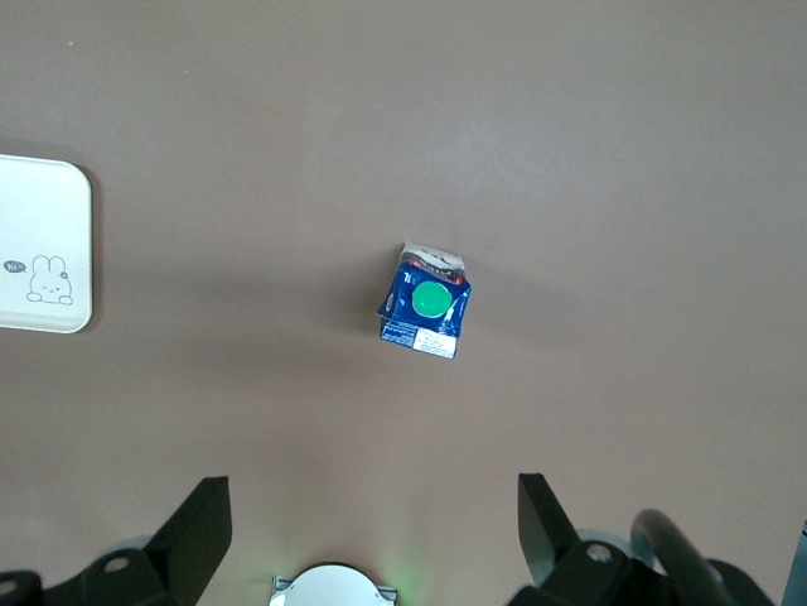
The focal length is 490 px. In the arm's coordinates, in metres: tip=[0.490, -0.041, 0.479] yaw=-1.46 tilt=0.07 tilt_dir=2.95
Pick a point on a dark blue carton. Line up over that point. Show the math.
Dark blue carton: pixel (421, 312)
Going straight down, the gripper lands at: (397, 314)
Error right in the image ≈ 0.021 m
Error up in the image ≈ 0.003 m
Image right, in the arm's axes = (cos(yaw), sin(yaw)) = (cos(-1.46), sin(-1.46)) = (0.111, -0.994)
Image up, in the arm's axes = (-sin(yaw), cos(yaw)) = (0.994, 0.111)
Move = error right × image right + error up × image up = 0.021 × (0.111, -0.994) + 0.003 × (0.994, 0.111) = (0.005, -0.021) m
New position = tip + move = (0.490, -0.041) + (0.005, -0.021) = (0.495, -0.062) m
Length of the move = √(0.005² + (-0.021)²) = 0.022 m
Lined up to begin with (within 0.02 m)? 0.022 ≥ 0.02, so no
